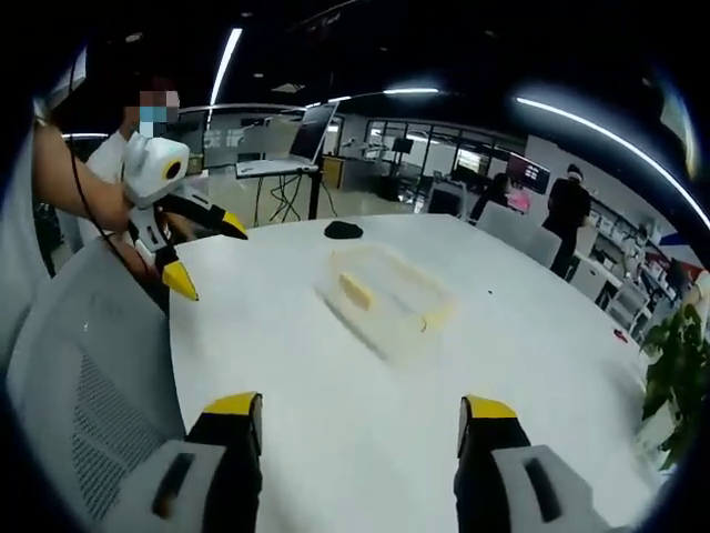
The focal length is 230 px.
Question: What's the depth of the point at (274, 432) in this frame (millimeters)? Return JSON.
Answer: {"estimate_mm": 181}

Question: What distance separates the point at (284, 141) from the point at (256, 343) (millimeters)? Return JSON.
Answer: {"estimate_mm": 5991}

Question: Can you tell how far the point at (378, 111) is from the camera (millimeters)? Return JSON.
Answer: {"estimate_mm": 4840}

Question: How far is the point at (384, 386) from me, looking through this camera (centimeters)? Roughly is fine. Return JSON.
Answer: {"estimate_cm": 25}

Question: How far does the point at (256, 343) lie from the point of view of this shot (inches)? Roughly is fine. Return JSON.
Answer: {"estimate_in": 11}

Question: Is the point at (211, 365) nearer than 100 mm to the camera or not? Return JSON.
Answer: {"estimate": false}

